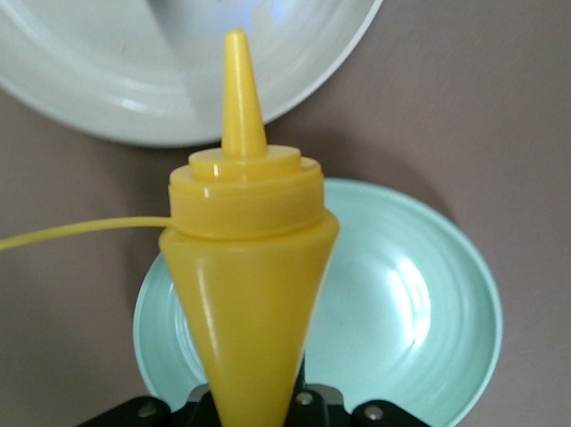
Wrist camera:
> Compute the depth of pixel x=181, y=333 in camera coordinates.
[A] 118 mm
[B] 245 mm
B
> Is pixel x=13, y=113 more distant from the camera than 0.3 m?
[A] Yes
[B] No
B
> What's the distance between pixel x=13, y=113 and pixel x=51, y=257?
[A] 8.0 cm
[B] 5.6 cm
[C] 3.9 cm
A
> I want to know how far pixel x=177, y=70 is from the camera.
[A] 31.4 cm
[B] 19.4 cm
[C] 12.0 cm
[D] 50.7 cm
B
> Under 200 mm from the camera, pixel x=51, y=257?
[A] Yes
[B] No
B
